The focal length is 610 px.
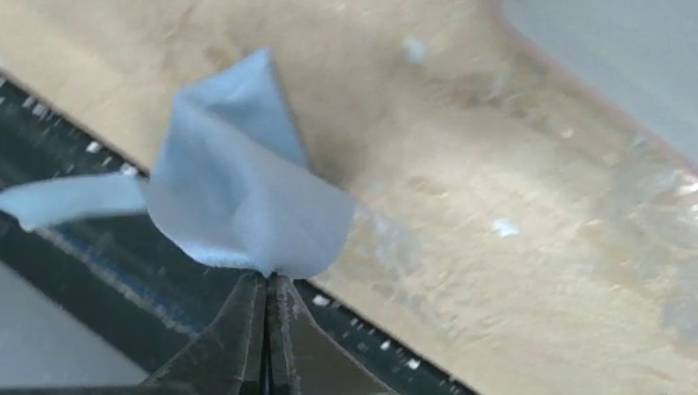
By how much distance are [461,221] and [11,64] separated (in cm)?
21.6

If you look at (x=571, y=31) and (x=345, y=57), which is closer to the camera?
(x=571, y=31)

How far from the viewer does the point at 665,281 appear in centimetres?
21.5

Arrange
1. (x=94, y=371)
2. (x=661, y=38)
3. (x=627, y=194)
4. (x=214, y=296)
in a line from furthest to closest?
(x=94, y=371) → (x=214, y=296) → (x=627, y=194) → (x=661, y=38)

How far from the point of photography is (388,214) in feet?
0.78

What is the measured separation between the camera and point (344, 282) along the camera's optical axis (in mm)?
259

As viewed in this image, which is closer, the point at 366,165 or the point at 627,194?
the point at 627,194

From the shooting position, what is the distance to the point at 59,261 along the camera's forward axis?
1.003 ft

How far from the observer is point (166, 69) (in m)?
0.24

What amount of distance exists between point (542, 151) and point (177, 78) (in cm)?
14.2

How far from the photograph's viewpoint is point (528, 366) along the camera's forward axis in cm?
24.7

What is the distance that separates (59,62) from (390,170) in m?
0.16

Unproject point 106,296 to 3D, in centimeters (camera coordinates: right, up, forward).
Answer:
(-12.7, -5.2, 30.4)

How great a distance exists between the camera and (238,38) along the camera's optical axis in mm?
227

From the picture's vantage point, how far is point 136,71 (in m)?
0.25

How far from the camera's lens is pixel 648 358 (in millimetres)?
229

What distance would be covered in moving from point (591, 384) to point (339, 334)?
0.10 meters

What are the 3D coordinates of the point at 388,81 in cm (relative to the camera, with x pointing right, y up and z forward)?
(1.3, 4.0, 21.6)

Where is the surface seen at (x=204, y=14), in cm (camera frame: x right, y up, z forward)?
(-5.5, 7.0, 22.8)

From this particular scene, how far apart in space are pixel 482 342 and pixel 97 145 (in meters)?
0.19

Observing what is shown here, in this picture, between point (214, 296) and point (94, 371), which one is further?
point (94, 371)

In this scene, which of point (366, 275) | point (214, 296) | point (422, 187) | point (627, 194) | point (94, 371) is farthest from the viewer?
point (94, 371)

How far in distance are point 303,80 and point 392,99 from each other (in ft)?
0.11
